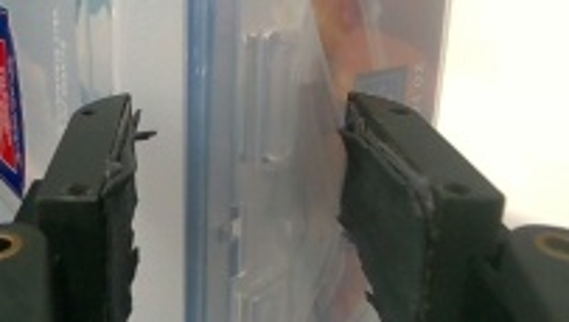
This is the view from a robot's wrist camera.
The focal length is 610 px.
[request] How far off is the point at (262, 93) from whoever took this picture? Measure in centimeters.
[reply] 9.5 cm
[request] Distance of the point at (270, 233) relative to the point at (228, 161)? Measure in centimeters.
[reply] 1.7 cm
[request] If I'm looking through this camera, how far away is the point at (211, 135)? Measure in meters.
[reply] 0.093 m
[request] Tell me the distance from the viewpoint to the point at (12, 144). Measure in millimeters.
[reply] 201 mm
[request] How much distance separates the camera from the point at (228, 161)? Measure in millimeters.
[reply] 96 mm
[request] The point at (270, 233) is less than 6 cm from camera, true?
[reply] no
